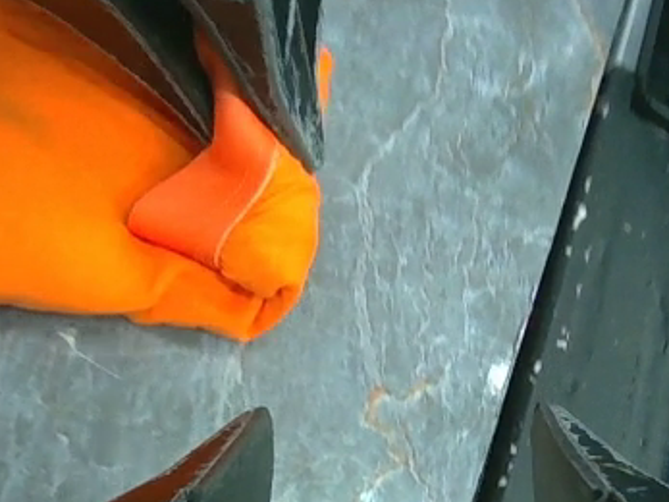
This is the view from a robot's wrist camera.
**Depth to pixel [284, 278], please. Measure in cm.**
20.0

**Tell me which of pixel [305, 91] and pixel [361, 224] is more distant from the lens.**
pixel [361, 224]

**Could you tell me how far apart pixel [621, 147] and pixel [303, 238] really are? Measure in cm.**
17.7

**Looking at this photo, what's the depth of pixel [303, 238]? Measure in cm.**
20.6

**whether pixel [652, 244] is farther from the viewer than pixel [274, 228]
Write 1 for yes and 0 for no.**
1

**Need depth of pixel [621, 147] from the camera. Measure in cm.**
31.9

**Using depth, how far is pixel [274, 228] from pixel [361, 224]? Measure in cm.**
6.1

